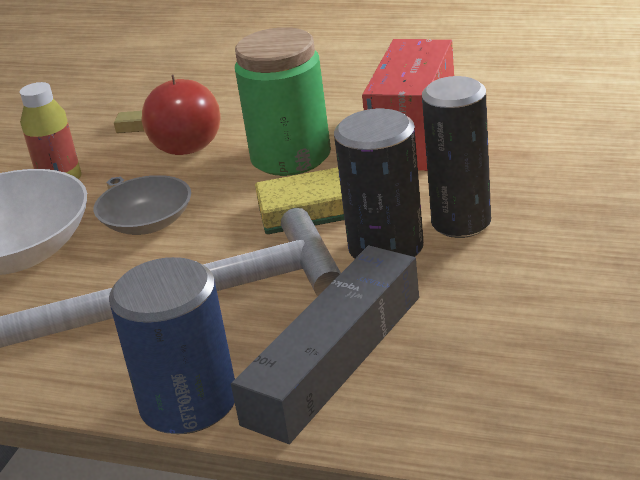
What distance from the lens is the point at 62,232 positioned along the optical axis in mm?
988

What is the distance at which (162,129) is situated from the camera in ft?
3.705

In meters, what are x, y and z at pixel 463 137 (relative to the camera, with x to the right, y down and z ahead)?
(0.118, -0.084, 0.923)

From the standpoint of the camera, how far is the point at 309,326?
83.1cm

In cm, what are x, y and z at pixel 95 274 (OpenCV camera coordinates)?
(-20.0, 3.1, 100.1)

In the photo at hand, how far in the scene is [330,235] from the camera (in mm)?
1009

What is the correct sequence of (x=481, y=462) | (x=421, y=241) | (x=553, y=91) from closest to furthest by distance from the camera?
(x=481, y=462)
(x=421, y=241)
(x=553, y=91)

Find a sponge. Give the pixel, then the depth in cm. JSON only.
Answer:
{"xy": [301, 195], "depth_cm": 102.4}

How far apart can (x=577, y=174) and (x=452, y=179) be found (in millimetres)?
165

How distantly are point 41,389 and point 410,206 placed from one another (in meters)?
0.331

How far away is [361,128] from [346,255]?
0.125 m

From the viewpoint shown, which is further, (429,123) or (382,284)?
(429,123)

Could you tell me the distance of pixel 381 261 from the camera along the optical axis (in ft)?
2.924

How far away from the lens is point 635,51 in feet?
4.113

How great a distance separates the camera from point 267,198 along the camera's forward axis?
3.368ft

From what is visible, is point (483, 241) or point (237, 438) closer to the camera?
point (237, 438)

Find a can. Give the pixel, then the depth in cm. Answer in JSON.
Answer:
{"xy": [379, 181], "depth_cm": 90.5}

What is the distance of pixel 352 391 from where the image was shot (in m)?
0.827

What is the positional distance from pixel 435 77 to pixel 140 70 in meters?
0.449
